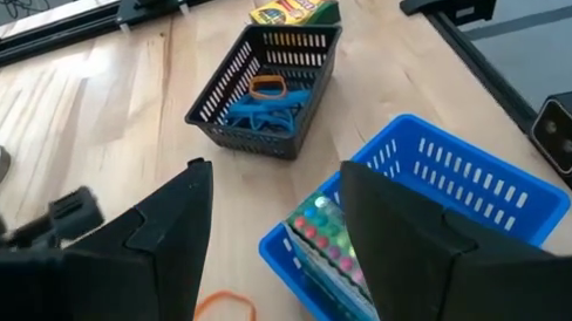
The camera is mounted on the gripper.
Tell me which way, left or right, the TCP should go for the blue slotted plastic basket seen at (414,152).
Right.

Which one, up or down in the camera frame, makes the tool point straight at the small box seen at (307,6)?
Up.

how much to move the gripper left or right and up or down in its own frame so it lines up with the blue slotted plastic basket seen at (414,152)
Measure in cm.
12 cm to the right and 7 cm down.

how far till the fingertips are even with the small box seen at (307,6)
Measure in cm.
41 cm.

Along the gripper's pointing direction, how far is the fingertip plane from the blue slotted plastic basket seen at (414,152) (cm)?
17 cm.

